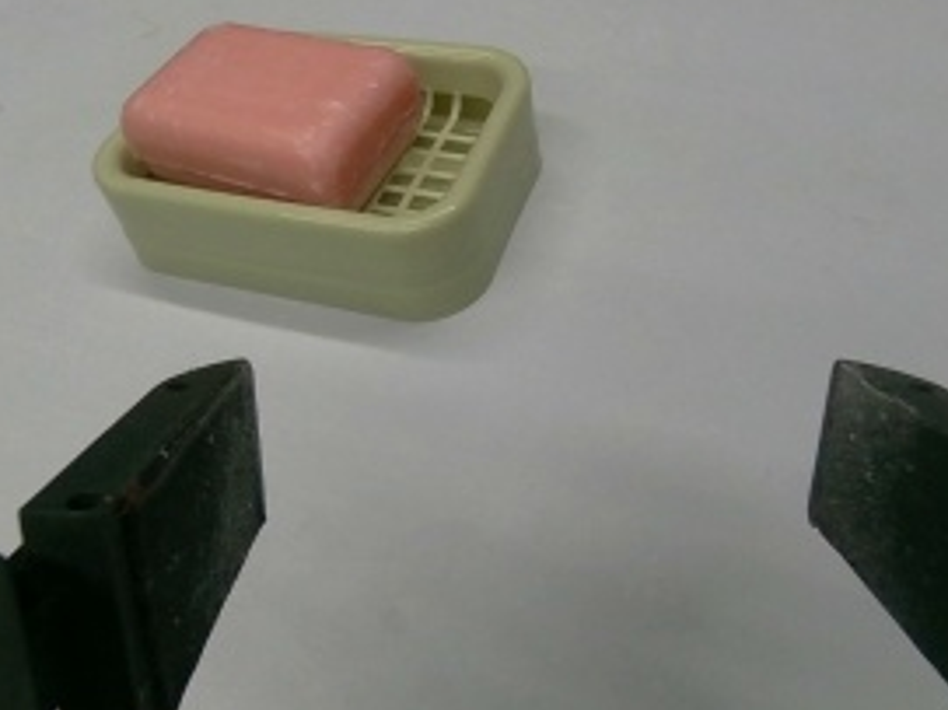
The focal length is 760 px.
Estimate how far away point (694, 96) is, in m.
0.259
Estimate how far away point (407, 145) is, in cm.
22.8
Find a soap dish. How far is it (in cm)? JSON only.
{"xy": [397, 260], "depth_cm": 19.9}
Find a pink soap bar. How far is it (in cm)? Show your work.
Location: (271, 113)
Opposite edges: (133, 92), (413, 136)
Span in pixels = sqrt((413 - 133)**2 + (136 - 92)**2) = 283 px
Actual span ~ 8.2 cm
Depth = focal length * actual span / span in pixels = 760 * 8.2 / 283 = 22.0 cm
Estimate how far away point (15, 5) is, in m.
0.363
